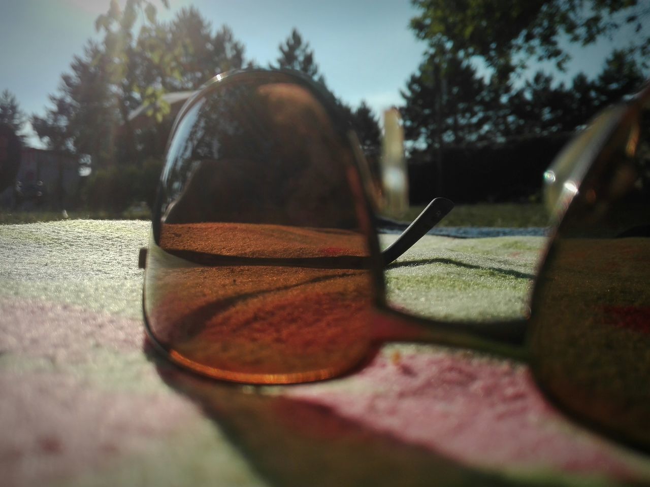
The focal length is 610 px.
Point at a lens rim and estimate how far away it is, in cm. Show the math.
Pixel: (355, 190)
Edges: (246, 382), (301, 73)
Size in the image = √((301 − 246)² + (382 − 73)²) = 314 px
Actual size ≈ 4.7 cm
Depth = focal length × actual size ÷ size in the image = 610 × 4.7 ÷ 314 = 9.1 cm
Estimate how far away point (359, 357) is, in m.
0.086
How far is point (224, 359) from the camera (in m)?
0.089
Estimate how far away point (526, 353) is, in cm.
8.2
